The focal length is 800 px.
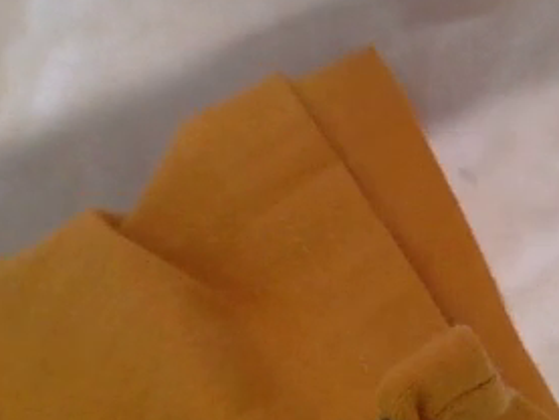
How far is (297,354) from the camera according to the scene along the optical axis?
188 mm

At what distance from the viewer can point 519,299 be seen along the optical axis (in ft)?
0.603

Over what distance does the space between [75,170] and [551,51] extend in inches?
4.92

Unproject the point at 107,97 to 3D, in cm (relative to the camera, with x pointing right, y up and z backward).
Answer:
(-4.3, 2.9, -21.3)

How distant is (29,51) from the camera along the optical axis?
220mm

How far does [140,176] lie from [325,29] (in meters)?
0.061

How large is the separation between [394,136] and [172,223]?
5.8 centimetres

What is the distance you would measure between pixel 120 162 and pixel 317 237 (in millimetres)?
58

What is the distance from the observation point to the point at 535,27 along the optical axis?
18.0cm

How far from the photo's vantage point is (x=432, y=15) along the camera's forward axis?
0.188 meters

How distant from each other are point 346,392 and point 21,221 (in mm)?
99

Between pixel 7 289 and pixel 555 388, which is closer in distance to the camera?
pixel 555 388

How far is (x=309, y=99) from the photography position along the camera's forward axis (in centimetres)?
19.6

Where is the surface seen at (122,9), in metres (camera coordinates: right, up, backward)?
(-0.040, 0.052, -0.211)

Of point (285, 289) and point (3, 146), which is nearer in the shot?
point (285, 289)

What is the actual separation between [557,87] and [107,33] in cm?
11.5

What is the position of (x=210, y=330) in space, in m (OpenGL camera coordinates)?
(-0.015, -0.028, -0.191)

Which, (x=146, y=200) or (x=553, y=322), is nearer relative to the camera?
(x=553, y=322)

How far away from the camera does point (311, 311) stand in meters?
0.189

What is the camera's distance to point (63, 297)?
0.202 m

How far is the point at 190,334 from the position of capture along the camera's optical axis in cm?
19.0
